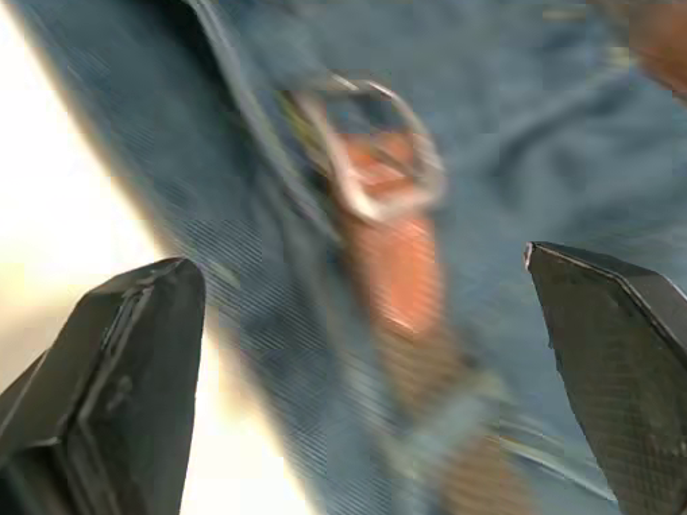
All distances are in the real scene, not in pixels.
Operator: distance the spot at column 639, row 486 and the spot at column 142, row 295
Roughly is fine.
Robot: 0.07m
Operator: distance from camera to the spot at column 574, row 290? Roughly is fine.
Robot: 0.09m
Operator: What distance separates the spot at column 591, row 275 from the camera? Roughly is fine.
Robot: 0.08m
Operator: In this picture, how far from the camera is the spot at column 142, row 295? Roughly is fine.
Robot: 0.07m
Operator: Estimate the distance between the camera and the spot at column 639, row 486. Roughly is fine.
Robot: 0.07m
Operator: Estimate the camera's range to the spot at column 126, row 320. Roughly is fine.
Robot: 0.07m
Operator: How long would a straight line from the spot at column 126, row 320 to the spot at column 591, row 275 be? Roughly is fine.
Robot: 0.07m
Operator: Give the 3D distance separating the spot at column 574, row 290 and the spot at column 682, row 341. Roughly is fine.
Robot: 0.02m
